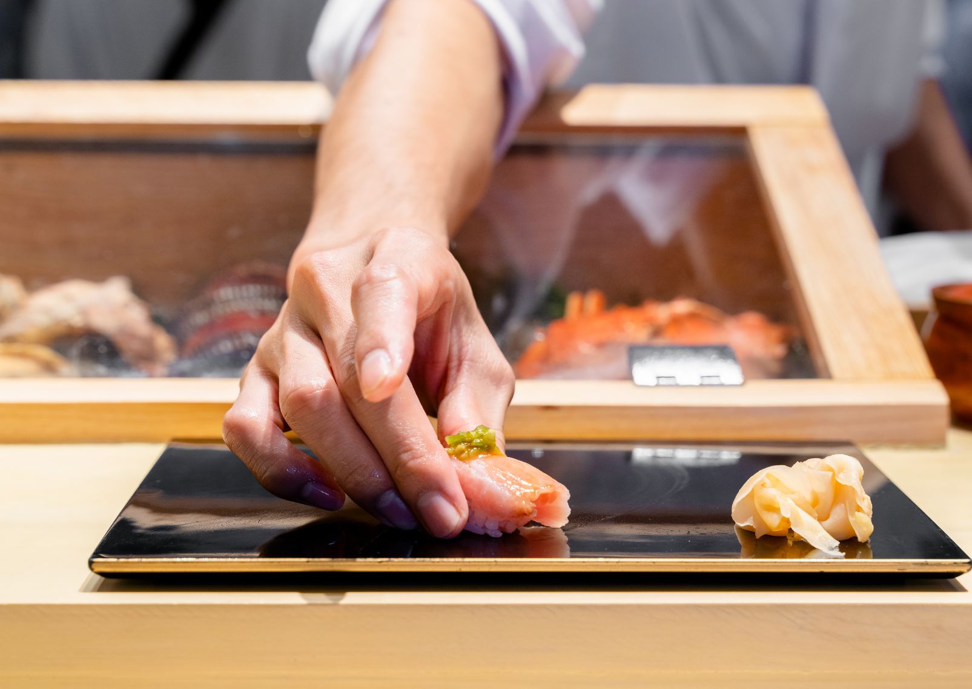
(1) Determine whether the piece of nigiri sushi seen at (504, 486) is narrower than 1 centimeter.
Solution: no
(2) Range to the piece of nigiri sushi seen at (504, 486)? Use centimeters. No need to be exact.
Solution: 45
